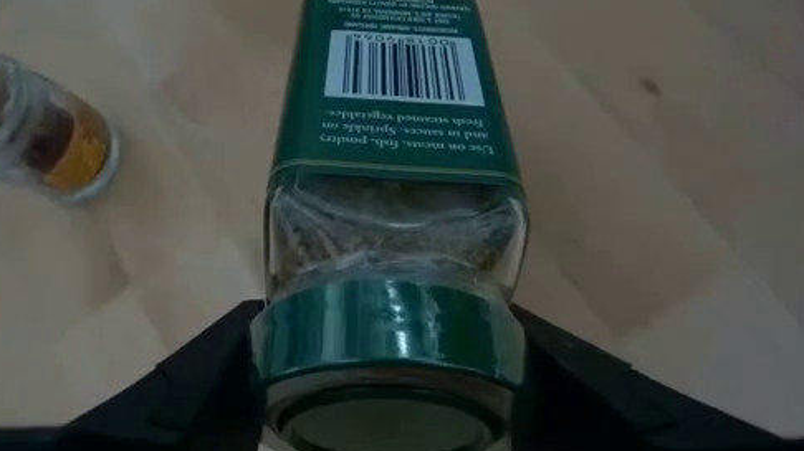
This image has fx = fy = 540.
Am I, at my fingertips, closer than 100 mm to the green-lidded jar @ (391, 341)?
Yes.
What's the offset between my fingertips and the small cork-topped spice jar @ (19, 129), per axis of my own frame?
110 mm left, 25 mm up, 79 mm forward.
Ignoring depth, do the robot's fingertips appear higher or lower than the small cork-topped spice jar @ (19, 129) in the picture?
Lower.
